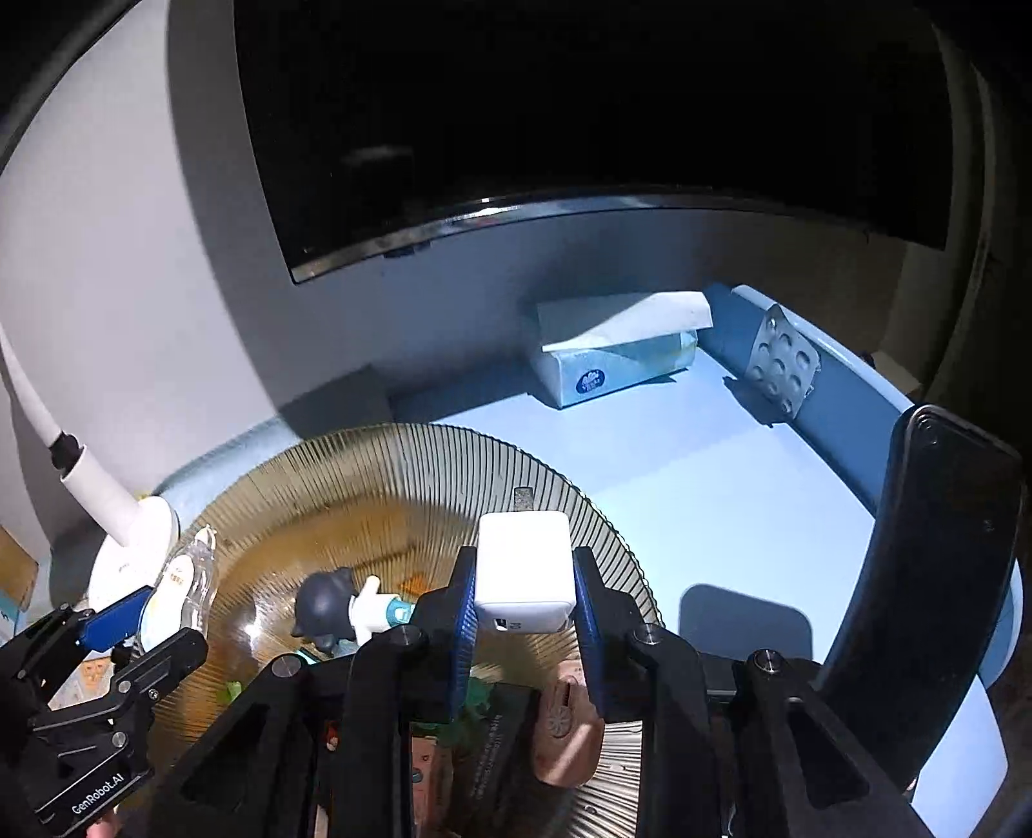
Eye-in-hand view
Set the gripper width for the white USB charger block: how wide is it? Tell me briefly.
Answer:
It's about 0.025m across.
